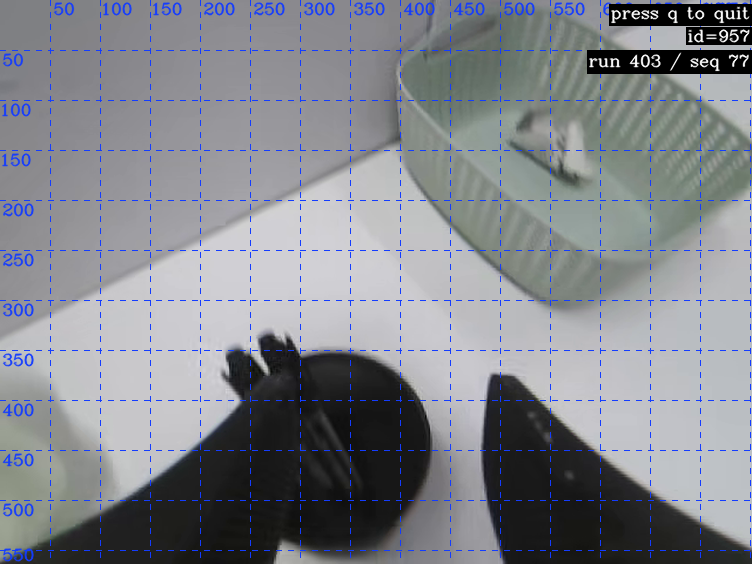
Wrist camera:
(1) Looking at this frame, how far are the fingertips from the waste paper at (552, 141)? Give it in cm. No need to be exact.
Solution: Around 36 centimeters.
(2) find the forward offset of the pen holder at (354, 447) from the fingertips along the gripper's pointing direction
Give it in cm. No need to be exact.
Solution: Around 10 centimeters.
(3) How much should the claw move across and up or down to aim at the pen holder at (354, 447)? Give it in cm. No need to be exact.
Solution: Left by 1 centimeter, then down by 9 centimeters.
